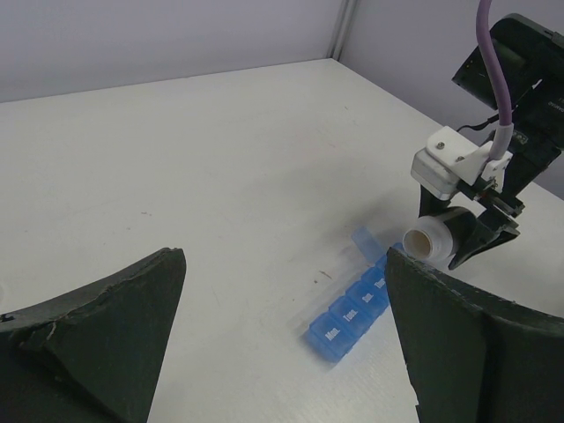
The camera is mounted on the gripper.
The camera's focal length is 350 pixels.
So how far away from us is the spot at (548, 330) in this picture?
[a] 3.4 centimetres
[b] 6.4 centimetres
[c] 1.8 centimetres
b
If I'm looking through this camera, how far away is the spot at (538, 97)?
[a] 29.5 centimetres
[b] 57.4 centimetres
a
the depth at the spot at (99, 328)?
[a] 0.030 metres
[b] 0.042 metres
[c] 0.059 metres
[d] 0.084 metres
d
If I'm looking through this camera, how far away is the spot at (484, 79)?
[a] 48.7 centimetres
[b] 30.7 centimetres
b
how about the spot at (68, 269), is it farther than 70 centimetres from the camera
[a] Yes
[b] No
b
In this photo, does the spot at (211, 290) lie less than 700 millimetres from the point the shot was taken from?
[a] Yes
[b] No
a
